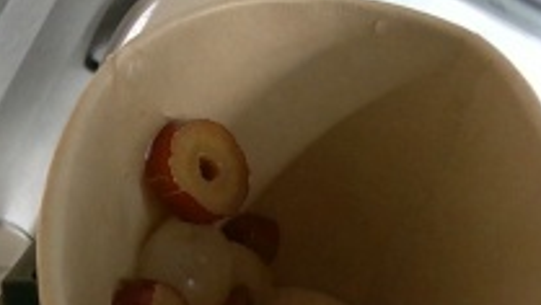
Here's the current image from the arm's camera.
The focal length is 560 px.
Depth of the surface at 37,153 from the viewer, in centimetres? 196.5 cm
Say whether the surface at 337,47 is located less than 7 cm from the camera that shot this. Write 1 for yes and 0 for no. 0
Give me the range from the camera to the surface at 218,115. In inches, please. 4.6 in
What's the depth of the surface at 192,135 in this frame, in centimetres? 10.9 cm
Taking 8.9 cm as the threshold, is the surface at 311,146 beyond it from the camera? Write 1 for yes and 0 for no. 1
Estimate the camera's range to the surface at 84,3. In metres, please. 1.773 m
